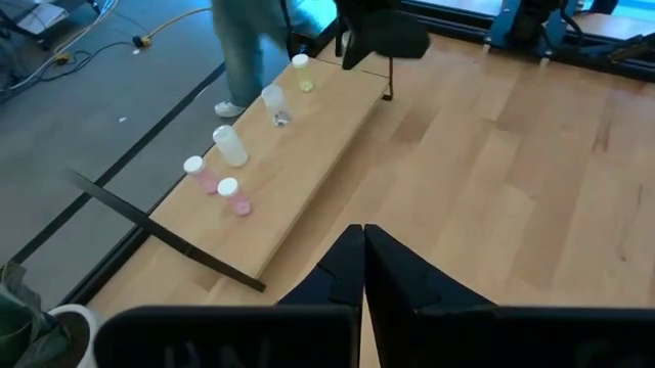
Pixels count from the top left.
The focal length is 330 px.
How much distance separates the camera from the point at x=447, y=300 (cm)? That's 6.0 centimeters.
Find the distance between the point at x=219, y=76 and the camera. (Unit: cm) Roughly 216.5 centimeters.
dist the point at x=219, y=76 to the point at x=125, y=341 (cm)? Somewhere around 236.5 centimeters.
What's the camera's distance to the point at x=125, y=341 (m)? Around 0.035 meters.
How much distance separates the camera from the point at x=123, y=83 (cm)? 226.7 centimeters or so.
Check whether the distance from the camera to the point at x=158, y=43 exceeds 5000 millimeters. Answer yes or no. No
